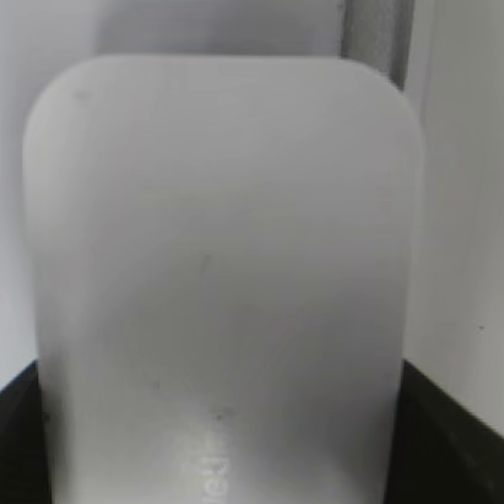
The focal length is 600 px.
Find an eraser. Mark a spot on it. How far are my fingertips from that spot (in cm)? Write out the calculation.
Where the fingertips would meet: at (215, 398), depth ≈ 12.1 cm
Eraser: at (218, 271), depth ≈ 9.3 cm
Forward = object depth - fingertip depth = 9.3 - 12.1 = -2.8 cm
Right of the fingertips ≈ 0.1 cm
Down from the fingertips ≈ -2.5 cm
Distance = √(forward² + right² + down²) = √((-2.8)² + 0.1² + (-2.5)²) = 3.8 cm
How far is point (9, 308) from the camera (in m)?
0.16
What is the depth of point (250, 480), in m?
0.10
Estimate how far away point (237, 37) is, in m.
0.14
